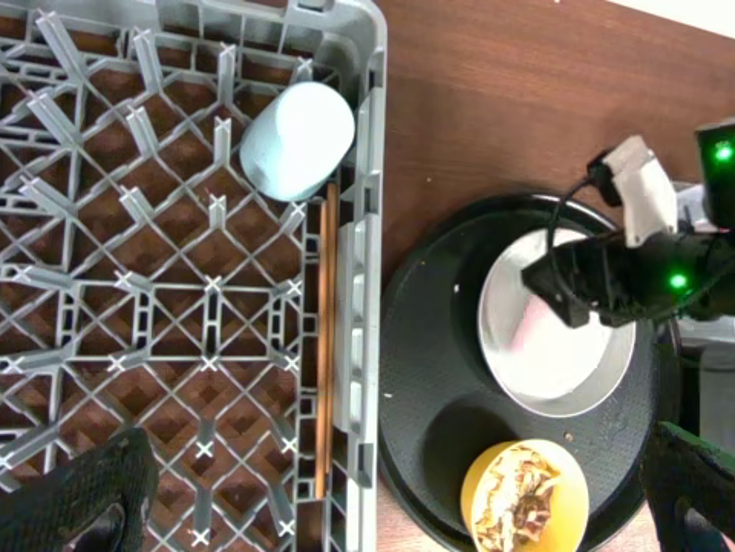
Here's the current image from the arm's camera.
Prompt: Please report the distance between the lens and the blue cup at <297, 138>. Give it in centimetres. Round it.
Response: 34 centimeters.

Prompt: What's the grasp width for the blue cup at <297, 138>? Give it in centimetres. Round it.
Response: 6 centimeters.

